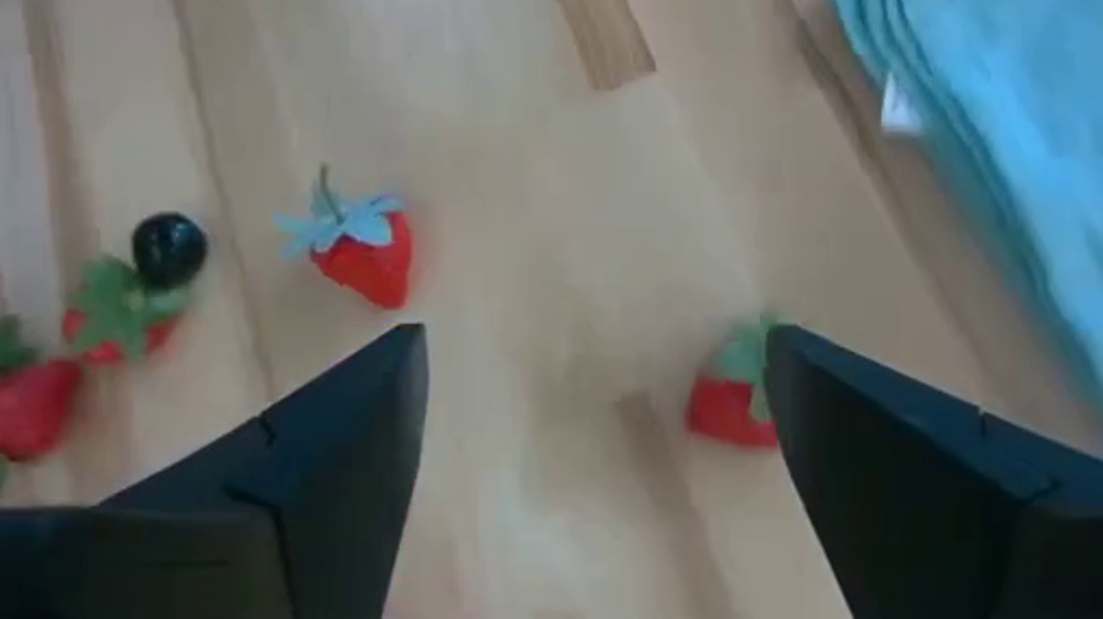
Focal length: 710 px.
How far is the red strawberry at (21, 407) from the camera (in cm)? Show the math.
Actual span: about 3.1 cm
Opposite edges: (9, 373), (39, 455)
Span in pixels = sqrt((39 - 9)^2 + (455 - 373)^2) = 87 px
Distance from the camera = focal length * actual span / span in pixels = 710 * 3.1 / 87 = 25.3 cm
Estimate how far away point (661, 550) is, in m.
0.221
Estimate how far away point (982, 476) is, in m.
0.063
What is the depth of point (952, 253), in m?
0.220
